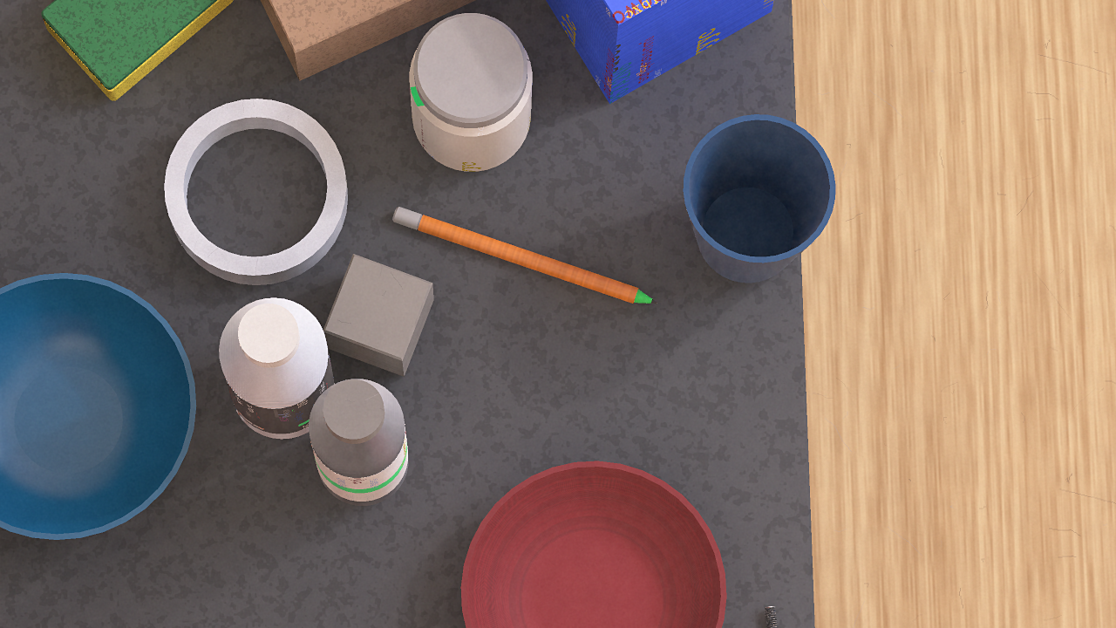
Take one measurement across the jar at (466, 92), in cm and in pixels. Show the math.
True size ≈ 6.2 cm
Edge pixels: (411, 92), (531, 92)
Size in pixels = 531 − 411 = 120 px
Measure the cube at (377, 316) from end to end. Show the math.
True size ≈ 5.3 cm
Edge pixels: (361, 361), (395, 269)
Size in pixels = √((395 − 361)² + (361 − 269)²) = 98 px
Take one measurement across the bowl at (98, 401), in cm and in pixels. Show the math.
True size ≈ 13.3 cm
Edge pixels: (98, 278), (98, 533)
Size in pixels = 533 − 278 = 255 px
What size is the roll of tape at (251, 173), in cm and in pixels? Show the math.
True size ≈ 9.9 cm
Edge pixels: (234, 102), (278, 282)
Size in pixels = √((278 − 234)² + (282 − 102)²) = 185 px
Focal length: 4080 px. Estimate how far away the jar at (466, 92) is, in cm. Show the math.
Depth = focal length × true size / size in pixels = 4080 × 6.2 / 120 = 210.8 cm
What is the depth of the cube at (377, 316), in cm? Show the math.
Depth = focal length × true size / size in pixels = 4080 × 5.3 / 98 = 220.7 cm
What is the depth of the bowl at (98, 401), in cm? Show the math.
Depth = focal length × true size / size in pixels = 4080 × 13.3 / 255 = 212.8 cm
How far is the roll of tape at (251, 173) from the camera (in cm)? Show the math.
Depth = focal length × true size / size in pixels = 4080 × 9.9 / 185 = 218.3 cm
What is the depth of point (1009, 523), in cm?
289.6
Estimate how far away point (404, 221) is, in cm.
217.0
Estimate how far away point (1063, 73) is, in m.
2.965
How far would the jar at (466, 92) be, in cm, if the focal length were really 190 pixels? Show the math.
Depth = focal length × true size / size in pixels = 190 × 6.2 / 120 = 9.8 cm
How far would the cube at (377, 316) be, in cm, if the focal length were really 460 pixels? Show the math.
Depth = focal length × true size / size in pixels = 460 × 5.3 / 98 = 24.9 cm
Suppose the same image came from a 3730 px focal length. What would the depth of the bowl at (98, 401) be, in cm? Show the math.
Depth = focal length × true size / size in pixels = 3730 × 13.3 / 255 = 194.5 cm
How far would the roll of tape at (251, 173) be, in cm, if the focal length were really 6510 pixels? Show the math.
Depth = focal length × true size / size in pixels = 6510 × 9.9 / 185 = 348.4 cm
